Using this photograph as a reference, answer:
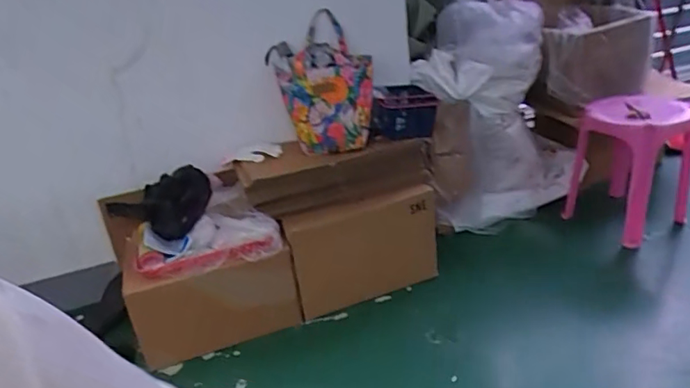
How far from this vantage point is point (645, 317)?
5.100 feet

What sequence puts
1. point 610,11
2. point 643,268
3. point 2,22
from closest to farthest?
point 2,22 < point 643,268 < point 610,11

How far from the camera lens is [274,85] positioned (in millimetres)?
1549

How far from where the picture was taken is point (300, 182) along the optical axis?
5.348 ft

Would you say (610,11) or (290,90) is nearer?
(290,90)

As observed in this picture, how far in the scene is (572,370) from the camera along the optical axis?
4.795 feet

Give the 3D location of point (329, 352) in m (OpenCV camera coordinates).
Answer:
(-0.046, 0.471, 1.575)

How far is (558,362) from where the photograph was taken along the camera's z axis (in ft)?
4.910

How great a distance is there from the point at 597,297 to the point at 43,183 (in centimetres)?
173.0

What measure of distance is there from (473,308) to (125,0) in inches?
54.09

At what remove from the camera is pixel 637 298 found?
64.75 inches

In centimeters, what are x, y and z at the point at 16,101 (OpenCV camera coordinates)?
(-93.0, -26.1, 150.3)

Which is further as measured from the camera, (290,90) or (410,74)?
(410,74)

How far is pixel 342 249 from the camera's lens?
1739 millimetres

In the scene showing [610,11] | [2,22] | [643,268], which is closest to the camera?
[2,22]

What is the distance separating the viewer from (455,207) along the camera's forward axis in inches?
73.94

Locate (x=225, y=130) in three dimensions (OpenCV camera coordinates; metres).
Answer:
(-0.368, -0.197, 1.639)

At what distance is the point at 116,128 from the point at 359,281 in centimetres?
90.8

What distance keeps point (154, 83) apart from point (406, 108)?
2.472ft

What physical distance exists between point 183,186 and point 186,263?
227mm

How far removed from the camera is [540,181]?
2228 mm

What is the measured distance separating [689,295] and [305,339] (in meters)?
1.175
